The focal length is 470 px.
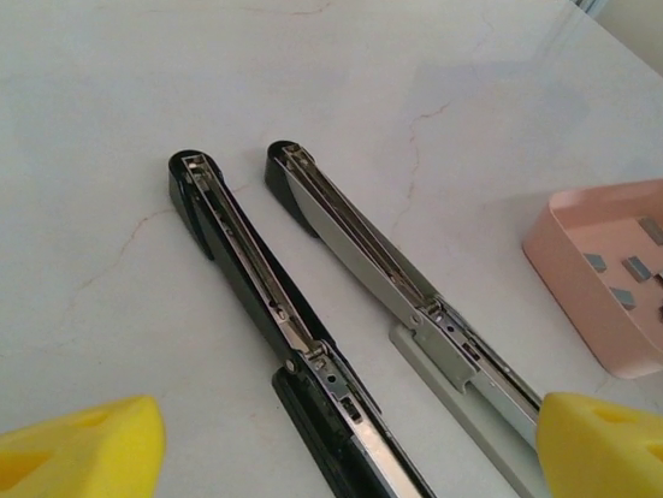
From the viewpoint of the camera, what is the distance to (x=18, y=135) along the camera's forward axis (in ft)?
0.936

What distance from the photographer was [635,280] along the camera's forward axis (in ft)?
1.178

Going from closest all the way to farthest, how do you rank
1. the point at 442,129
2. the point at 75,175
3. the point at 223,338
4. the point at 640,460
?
the point at 640,460
the point at 223,338
the point at 75,175
the point at 442,129

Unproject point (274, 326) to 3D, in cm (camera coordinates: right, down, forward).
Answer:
(-2.7, 3.7, 22.6)

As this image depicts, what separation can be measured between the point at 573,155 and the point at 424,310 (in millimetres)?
292

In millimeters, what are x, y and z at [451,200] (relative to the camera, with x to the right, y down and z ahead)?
(91, -37, 357)

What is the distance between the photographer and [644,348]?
0.266m

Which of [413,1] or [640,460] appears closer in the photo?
[640,460]

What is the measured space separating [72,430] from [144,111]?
0.954ft

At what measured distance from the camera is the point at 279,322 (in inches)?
8.97

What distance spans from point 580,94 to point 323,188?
0.403 m

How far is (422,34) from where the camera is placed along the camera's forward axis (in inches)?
20.16

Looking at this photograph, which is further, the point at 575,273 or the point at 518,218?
the point at 518,218

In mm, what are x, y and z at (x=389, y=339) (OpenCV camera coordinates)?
(33, 52, 269)

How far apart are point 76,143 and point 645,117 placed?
0.589 m

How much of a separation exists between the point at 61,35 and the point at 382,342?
32.3cm

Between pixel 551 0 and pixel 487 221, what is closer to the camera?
pixel 487 221

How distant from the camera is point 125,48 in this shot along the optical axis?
36.1 cm

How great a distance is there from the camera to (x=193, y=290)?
0.255 meters

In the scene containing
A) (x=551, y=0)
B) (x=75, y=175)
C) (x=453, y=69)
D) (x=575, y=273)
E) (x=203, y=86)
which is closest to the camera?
(x=75, y=175)

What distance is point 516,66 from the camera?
528mm

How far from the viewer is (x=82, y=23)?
1.199 ft

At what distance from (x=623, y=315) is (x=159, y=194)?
28.5 cm
